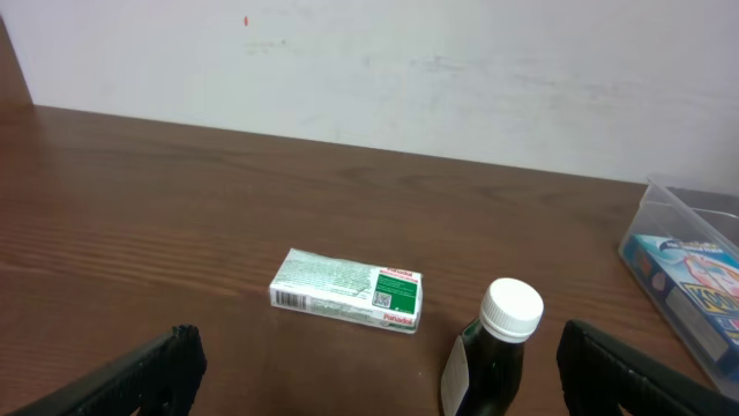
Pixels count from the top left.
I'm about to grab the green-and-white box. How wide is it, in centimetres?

4.9

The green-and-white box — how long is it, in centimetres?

12.1

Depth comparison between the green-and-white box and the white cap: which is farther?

green-and-white box

